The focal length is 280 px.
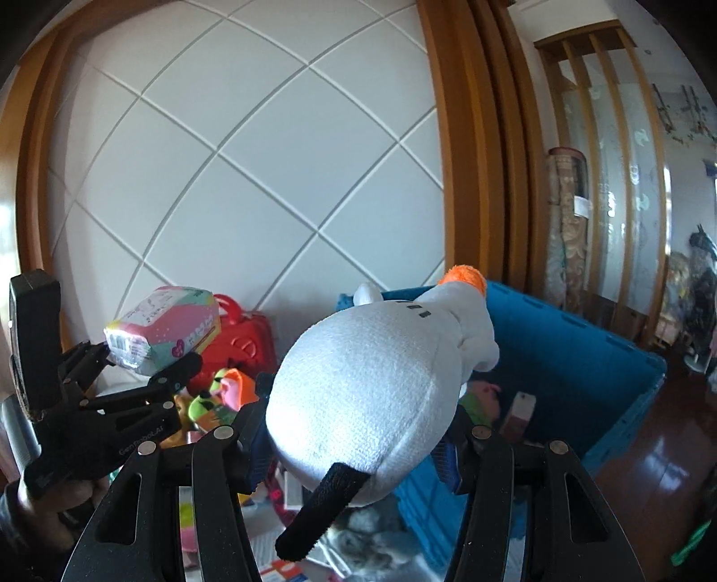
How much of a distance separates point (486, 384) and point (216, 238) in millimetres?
869

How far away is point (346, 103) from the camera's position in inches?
28.74

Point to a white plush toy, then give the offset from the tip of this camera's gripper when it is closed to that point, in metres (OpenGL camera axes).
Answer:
[372,385], offset (0.005, 0.013, 0.049)

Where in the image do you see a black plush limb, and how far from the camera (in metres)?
(318, 519), 0.056 metres

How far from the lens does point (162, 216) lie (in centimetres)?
68.5

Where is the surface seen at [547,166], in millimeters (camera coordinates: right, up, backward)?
(861, 617, -886)

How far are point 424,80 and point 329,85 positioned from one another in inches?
14.48

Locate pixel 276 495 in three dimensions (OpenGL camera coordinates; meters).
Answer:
(-0.121, -0.300, -0.350)

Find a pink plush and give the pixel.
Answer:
[486,394]

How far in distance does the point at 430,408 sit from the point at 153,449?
90 mm

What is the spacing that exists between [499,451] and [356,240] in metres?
0.857

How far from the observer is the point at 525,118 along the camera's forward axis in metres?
0.754

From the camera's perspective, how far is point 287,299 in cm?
88.1

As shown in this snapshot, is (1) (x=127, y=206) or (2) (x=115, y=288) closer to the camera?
(1) (x=127, y=206)

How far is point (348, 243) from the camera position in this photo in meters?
0.882

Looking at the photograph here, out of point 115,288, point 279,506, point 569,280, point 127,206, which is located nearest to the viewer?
point 279,506

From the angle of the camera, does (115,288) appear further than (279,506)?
Yes

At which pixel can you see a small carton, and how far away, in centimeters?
[520, 412], 45.1 centimeters

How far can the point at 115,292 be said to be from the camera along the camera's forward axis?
27.34 inches

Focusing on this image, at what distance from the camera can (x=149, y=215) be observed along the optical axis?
0.669 metres

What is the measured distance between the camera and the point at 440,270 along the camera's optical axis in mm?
1002
